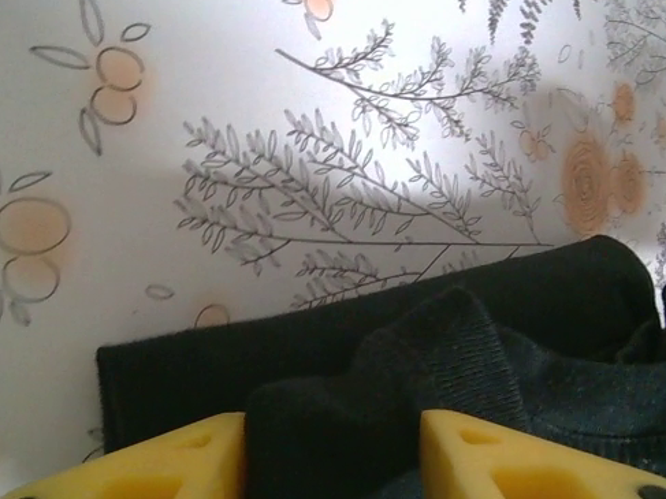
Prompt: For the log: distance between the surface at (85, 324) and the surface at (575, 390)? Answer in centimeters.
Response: 11.3 centimeters.

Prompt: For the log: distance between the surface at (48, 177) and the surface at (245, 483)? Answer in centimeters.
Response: 6.8 centimeters.

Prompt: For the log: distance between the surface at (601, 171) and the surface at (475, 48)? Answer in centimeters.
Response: 9.7 centimeters.

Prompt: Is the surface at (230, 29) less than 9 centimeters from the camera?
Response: No.

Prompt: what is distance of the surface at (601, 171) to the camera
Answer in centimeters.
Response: 23.9 centimeters.

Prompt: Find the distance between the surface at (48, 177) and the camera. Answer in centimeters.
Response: 10.2 centimeters.

